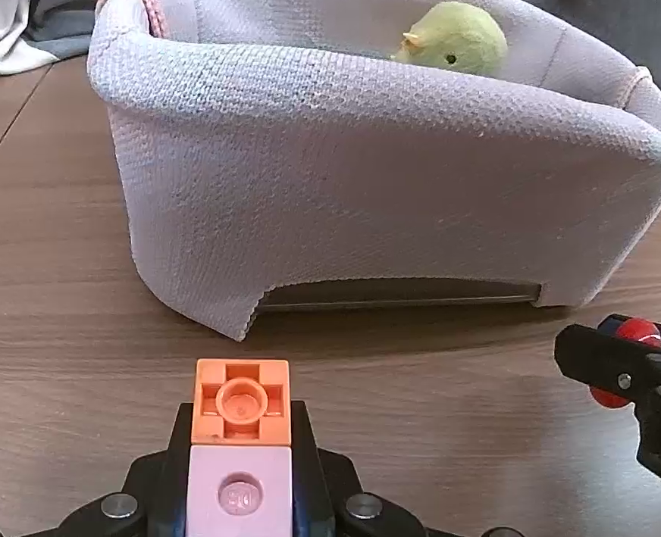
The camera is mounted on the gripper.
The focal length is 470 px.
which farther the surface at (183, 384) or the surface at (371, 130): The surface at (183, 384)
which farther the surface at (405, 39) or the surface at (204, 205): The surface at (405, 39)
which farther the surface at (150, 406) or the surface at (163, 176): The surface at (150, 406)
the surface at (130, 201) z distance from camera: 14cm
